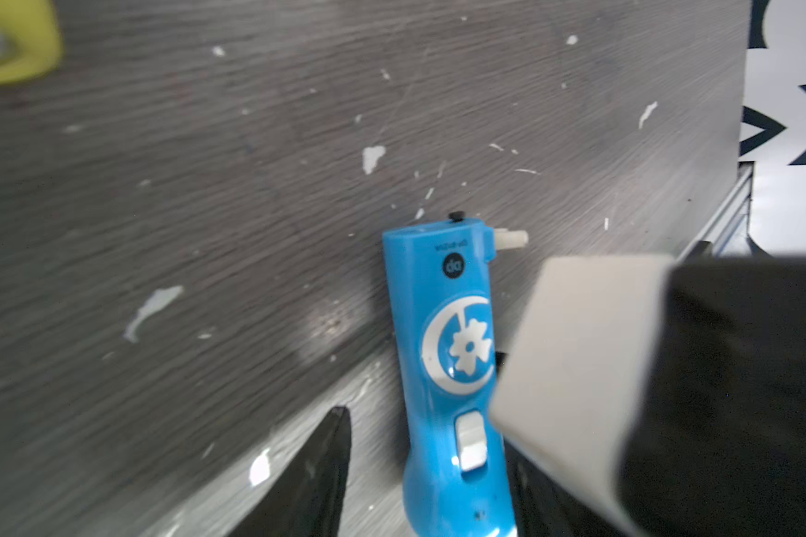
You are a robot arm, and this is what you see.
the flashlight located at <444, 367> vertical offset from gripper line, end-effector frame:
15 millimetres up
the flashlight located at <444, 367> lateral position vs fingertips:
7 millimetres right
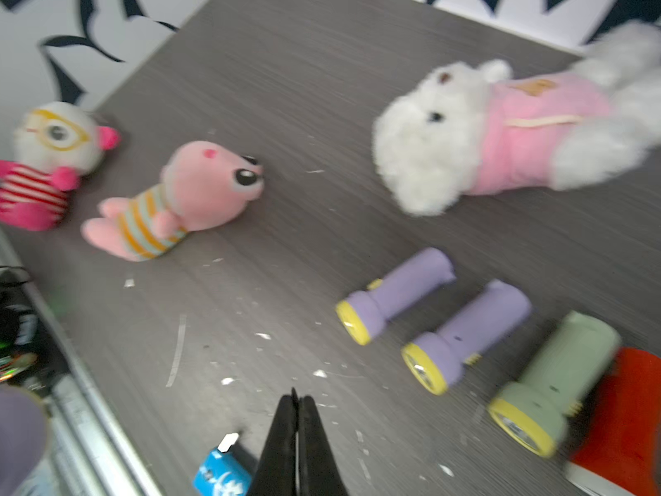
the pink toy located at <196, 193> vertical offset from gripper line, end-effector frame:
3 millimetres up
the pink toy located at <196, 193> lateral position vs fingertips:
120 millimetres left
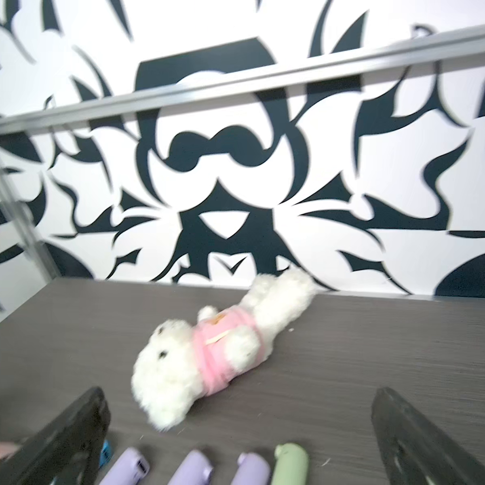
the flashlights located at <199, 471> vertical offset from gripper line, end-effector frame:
277 millimetres down
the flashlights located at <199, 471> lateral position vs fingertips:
55 millimetres left
